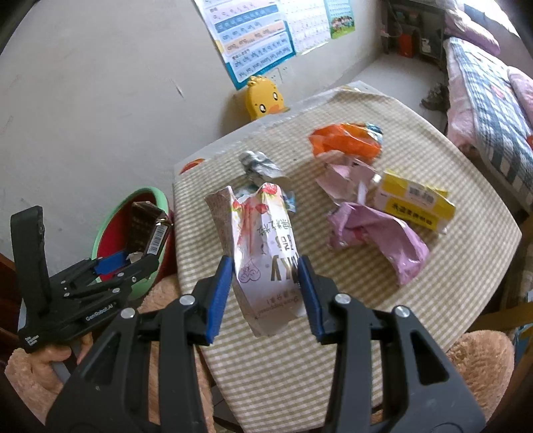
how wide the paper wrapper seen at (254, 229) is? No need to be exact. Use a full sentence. To grasp the paper wrapper seen at (254, 229), the gripper must open about 4cm.
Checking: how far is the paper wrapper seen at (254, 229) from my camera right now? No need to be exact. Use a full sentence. The range from the camera to the paper wrapper seen at (254, 229) is 13cm.
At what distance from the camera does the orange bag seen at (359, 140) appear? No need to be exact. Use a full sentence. Measured from the camera, the orange bag seen at (359, 140) is 25cm away.
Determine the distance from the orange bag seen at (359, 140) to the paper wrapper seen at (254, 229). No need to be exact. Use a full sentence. The distance from the orange bag seen at (359, 140) to the paper wrapper seen at (254, 229) is 22cm.
